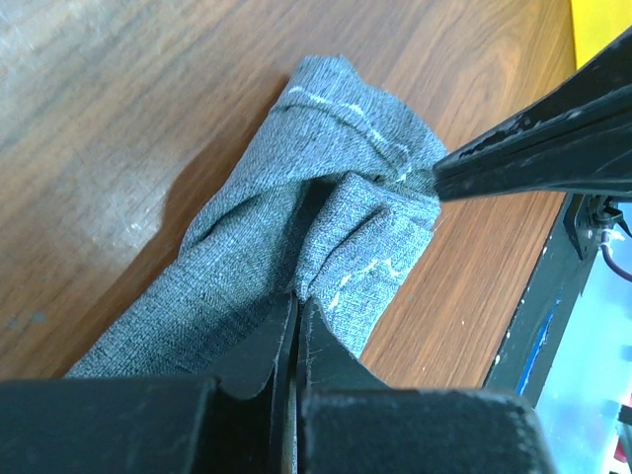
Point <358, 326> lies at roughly 16.4 cm from the camera.
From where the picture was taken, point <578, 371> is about 46.8 cm away.
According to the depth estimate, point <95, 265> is 11.4 cm from the camera.
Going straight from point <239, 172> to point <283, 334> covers 5.4 cm.
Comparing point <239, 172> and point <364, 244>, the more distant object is point <364, 244>.
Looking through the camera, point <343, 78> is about 13.7 cm away.
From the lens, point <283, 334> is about 10.1 cm away.
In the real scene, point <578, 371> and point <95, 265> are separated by 54.4 cm, point to point.
